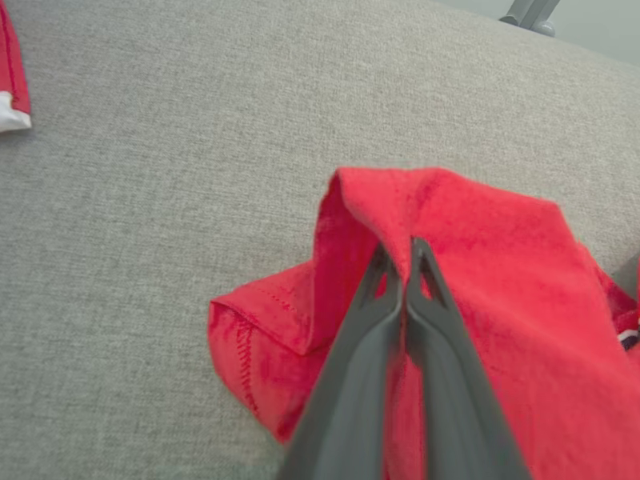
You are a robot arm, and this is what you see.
Work out how far the red jersey at (530, 314) is from point (551, 179).
=> 13.8 centimetres
Of the two, point (193, 170) and the red jersey at (530, 314), which one is farther back?
=> point (193, 170)
How far does point (151, 187) lie from the point of view of this shot?
=> 18.2 centimetres
Which is closer to where the photo was taken from, point (616, 68) or point (262, 5)?
=> point (262, 5)
camera to point (551, 179) distance pls
=> 21.6 centimetres
what depth is point (499, 57) at
=> 27.7 centimetres
How far does the camera sit from point (25, 200)?
=> 17.3 centimetres
